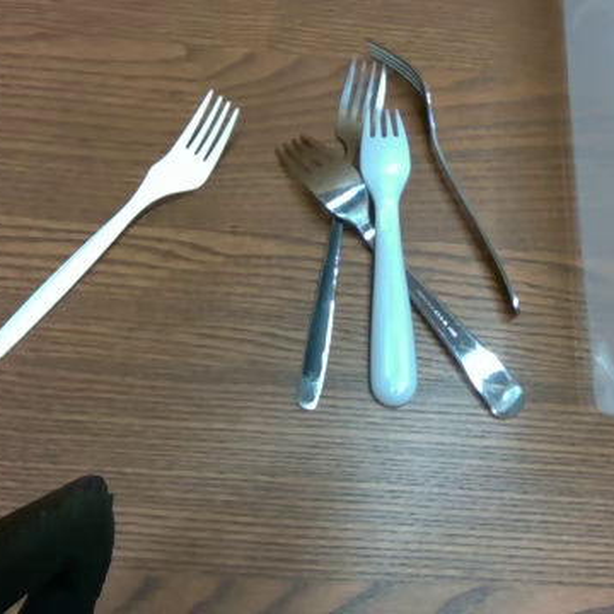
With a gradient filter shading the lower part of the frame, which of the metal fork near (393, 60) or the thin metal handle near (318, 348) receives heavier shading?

the thin metal handle

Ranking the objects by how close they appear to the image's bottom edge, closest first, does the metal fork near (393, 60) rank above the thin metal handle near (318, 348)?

no

